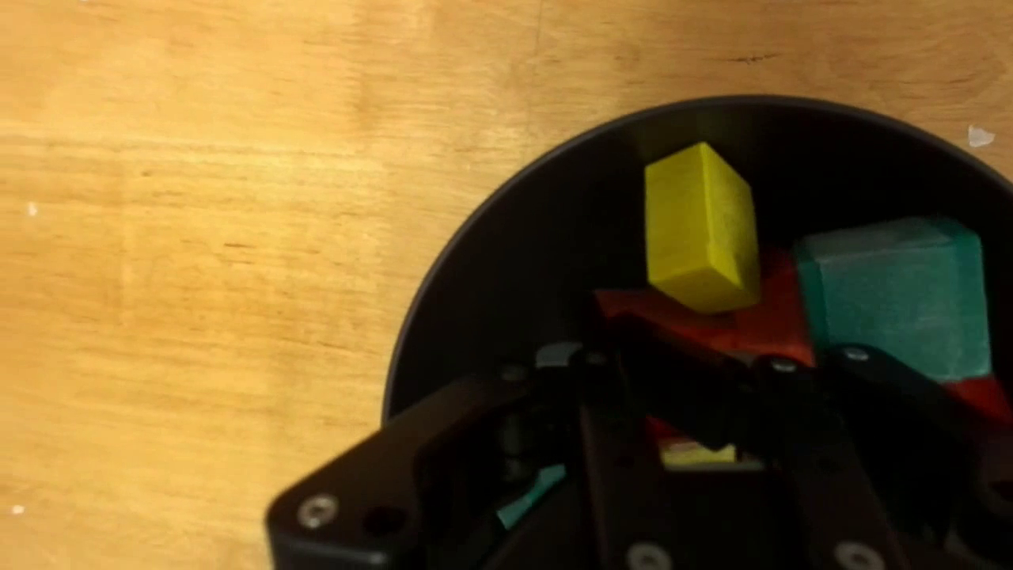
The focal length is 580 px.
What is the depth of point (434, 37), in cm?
20.7
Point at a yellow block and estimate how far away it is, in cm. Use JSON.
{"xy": [698, 207], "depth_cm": 13.9}
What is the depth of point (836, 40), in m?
0.187
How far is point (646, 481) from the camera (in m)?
0.082
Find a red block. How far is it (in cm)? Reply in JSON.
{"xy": [764, 329], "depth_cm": 14.2}
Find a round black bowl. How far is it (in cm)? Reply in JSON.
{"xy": [842, 167], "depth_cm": 14.4}
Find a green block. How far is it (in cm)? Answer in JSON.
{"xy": [891, 275], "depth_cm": 13.3}
